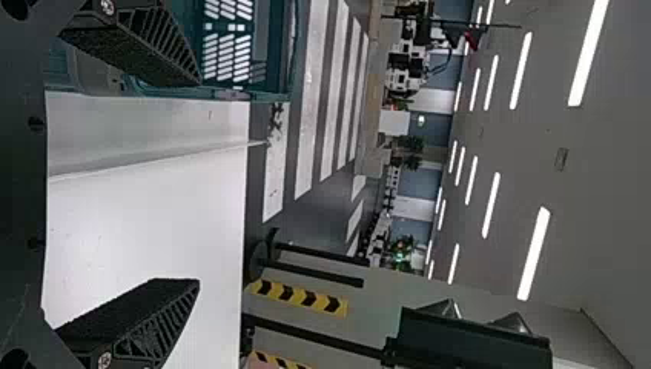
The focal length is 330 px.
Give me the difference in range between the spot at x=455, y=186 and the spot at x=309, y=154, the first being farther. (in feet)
about 22.7 ft
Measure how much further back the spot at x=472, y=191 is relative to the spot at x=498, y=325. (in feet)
about 20.4 ft
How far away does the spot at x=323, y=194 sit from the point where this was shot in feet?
about 14.9 ft
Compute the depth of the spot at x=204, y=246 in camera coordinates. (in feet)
about 2.0 ft
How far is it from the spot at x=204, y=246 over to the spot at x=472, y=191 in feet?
about 27.2 ft
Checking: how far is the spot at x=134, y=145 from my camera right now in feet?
about 1.4 ft
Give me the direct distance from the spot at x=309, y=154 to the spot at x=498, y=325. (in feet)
about 8.1 ft
